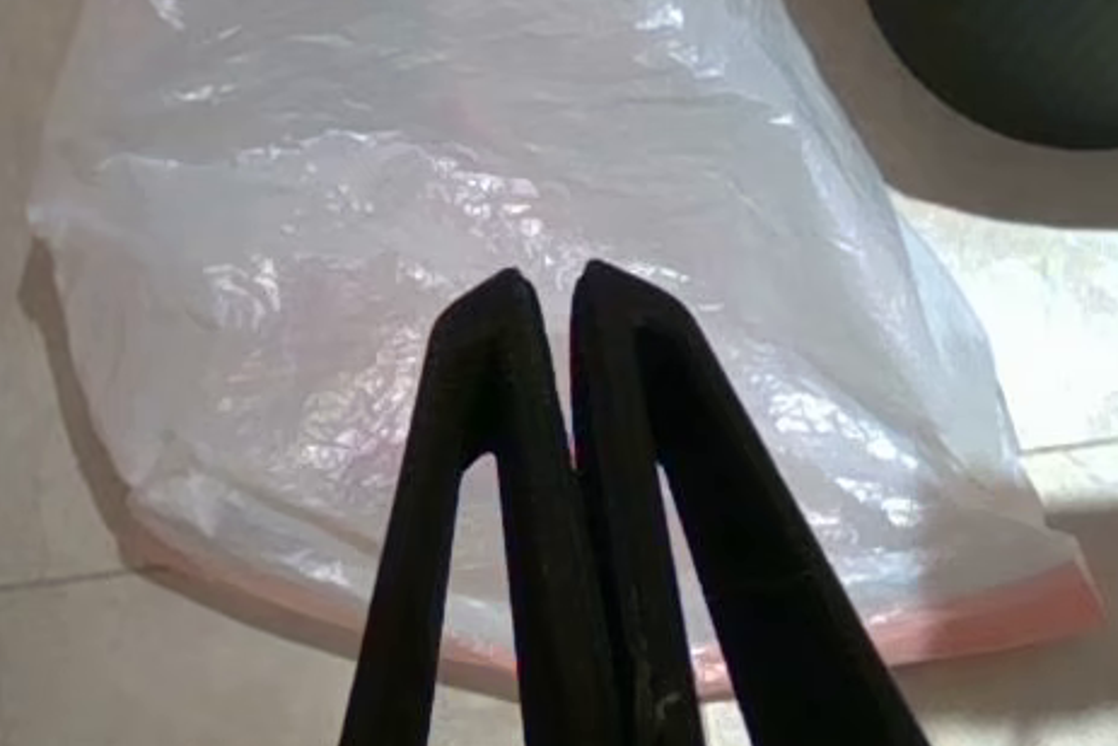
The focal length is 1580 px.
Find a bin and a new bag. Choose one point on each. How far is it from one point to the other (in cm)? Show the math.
Bin: at (1020, 13), depth ~ 62.6 cm
New bag: at (440, 109), depth ~ 56.1 cm
Difference in the image plane ~ 23.7 cm
Depth difference = 62.6 - 56.1 = 6.5 cm
Distance = sqrt(difference in the image plane**2 + depth difference**2) = sqrt(23.7**2 + 6.5**2) = 24.6 cm
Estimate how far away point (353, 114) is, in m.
0.559
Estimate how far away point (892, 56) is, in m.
0.738
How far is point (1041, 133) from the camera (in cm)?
71.4
